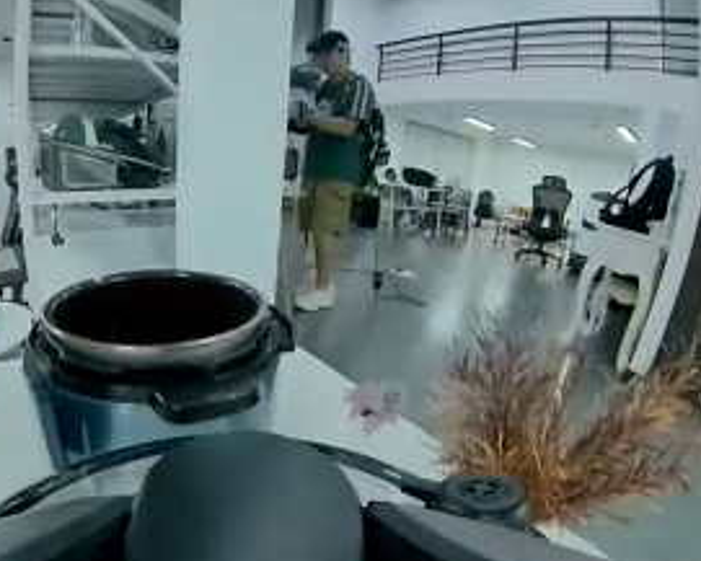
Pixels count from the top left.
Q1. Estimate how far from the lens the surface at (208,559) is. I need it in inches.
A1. About 2.8 in

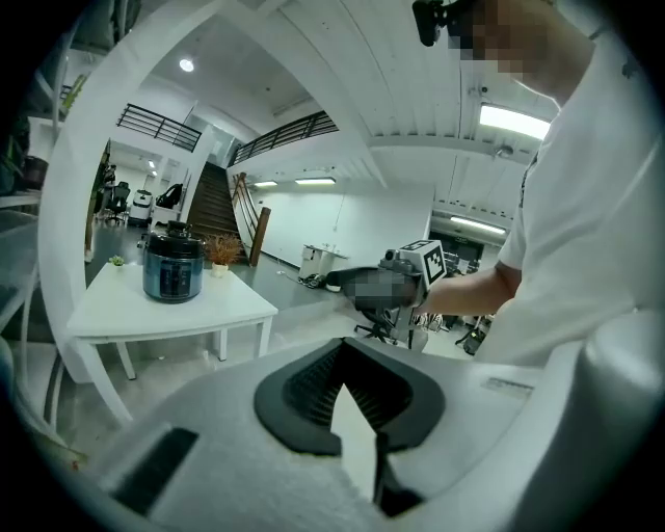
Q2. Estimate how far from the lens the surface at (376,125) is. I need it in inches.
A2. About 66.9 in

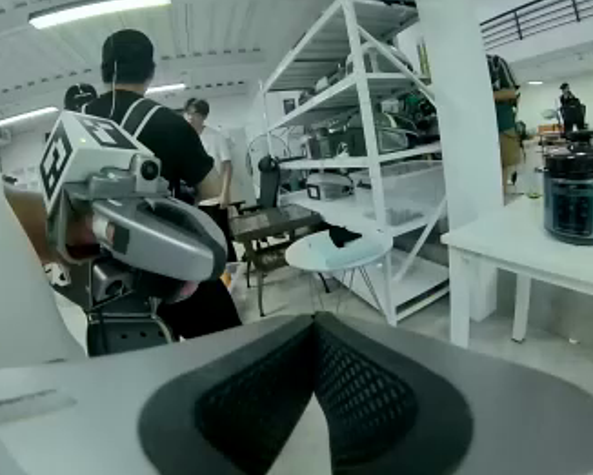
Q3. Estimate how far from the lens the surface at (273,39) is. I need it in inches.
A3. About 136.5 in

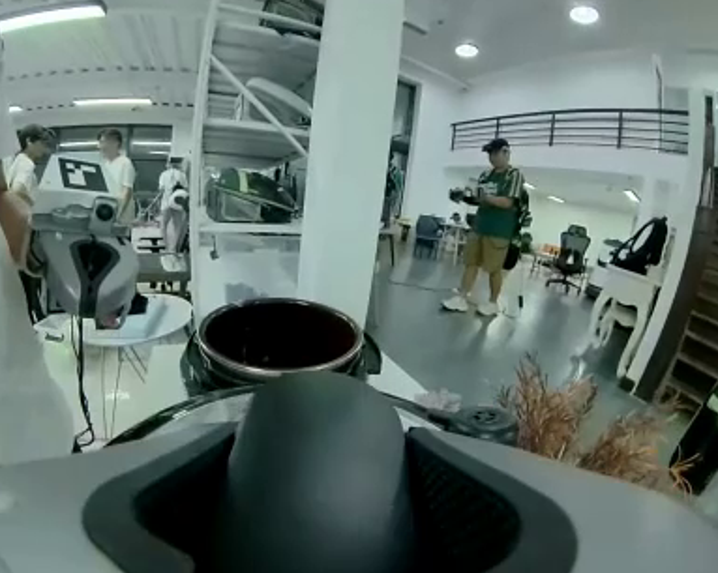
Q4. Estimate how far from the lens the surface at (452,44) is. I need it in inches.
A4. About 195.7 in

